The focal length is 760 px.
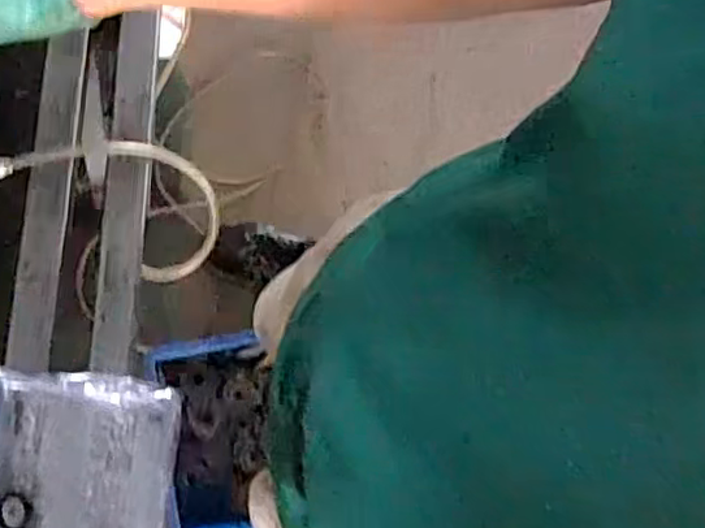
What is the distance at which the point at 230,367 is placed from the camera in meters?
1.274

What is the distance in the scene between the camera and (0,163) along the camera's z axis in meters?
0.559

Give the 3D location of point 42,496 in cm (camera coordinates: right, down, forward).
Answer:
(-22.0, 16.6, 53.9)

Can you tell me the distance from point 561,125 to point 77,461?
1.350 feet

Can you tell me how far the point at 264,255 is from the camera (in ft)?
4.398

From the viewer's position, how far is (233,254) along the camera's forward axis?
132.2 cm

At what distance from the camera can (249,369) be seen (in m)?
1.277

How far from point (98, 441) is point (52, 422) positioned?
0.036m

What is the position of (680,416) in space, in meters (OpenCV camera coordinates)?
(0.082, 0.037, 0.239)

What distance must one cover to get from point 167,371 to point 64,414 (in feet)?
2.286

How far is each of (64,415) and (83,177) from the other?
0.603 ft

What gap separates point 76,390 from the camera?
53.7 cm

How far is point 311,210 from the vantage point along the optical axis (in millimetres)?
1466

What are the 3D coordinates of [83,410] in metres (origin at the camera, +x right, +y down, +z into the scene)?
(-0.195, 0.108, 0.552)

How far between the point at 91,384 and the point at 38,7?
0.905ft

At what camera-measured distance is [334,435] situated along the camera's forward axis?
40.5 centimetres

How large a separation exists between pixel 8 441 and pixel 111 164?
22.5 cm

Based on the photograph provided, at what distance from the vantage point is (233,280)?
129.8cm
